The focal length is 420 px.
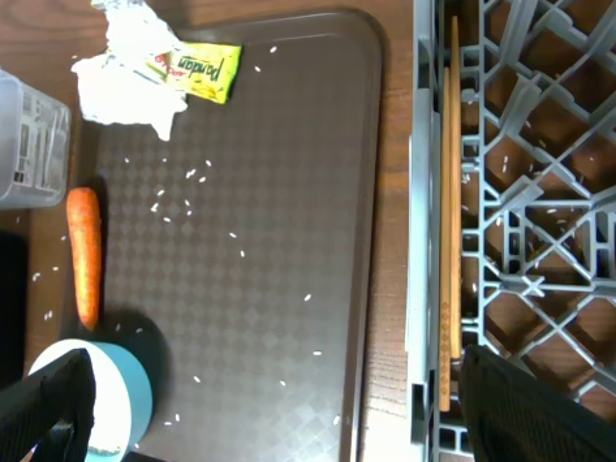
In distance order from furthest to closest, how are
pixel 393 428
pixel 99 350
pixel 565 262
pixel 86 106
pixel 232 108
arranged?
pixel 86 106 > pixel 232 108 > pixel 99 350 > pixel 393 428 > pixel 565 262

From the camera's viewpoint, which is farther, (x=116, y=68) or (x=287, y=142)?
(x=116, y=68)

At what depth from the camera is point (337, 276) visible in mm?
338

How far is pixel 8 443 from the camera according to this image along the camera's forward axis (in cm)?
6.8

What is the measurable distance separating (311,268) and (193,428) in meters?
0.176

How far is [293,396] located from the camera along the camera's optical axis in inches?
13.37

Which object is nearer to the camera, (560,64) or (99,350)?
(560,64)

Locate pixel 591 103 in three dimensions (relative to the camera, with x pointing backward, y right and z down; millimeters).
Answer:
(-295, 191, -86)

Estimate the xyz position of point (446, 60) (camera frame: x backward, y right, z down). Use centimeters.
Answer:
(-31.5, 10.1, -12.5)

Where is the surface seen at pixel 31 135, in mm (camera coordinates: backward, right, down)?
(-384, -263, -91)

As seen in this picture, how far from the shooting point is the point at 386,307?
0.328 metres

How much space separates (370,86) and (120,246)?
274 mm

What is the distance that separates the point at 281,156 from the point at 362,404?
0.685 feet

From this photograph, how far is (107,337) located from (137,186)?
0.149 m

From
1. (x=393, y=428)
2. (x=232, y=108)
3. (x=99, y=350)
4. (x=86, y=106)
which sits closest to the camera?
(x=393, y=428)

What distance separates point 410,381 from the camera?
22.5 cm

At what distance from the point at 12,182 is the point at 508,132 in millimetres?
411

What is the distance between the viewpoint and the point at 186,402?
1.201 feet

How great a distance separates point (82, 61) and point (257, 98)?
0.190 m

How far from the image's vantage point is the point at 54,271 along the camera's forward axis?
1.398ft

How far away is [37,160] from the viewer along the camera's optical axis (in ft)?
1.281

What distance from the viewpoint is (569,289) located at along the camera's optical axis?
0.921ft

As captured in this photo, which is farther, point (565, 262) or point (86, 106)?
point (86, 106)
